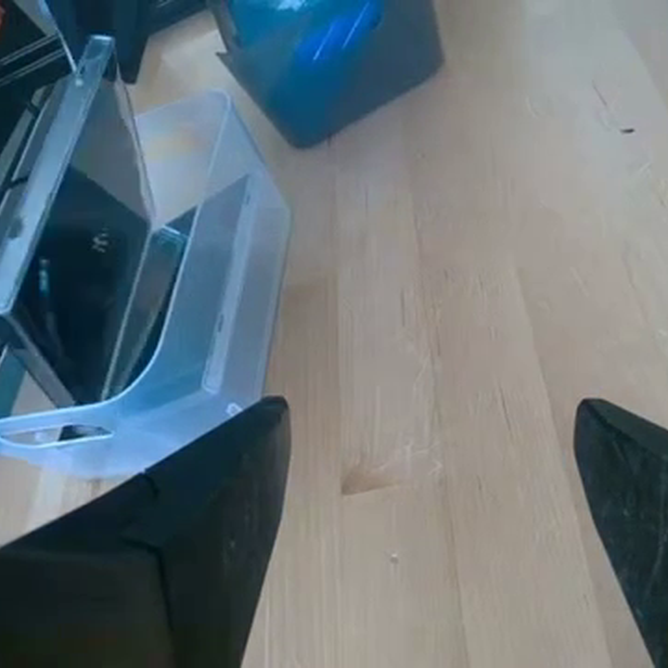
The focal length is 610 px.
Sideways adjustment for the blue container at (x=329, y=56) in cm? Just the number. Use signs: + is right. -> -4.2
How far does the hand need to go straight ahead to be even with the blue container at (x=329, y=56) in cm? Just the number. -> 29.6
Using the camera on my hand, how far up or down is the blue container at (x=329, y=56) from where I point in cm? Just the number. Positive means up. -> 8.5
